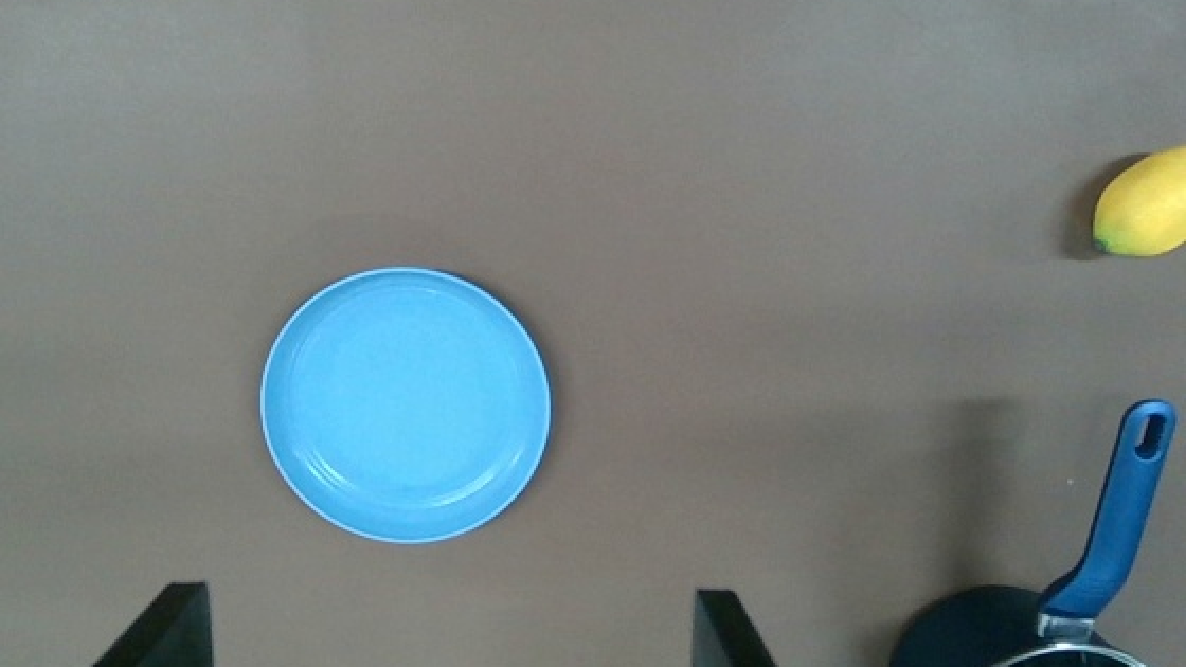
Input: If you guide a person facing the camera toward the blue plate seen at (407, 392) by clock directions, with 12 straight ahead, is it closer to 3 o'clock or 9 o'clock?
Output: 3 o'clock
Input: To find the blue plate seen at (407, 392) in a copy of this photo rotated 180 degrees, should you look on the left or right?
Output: right
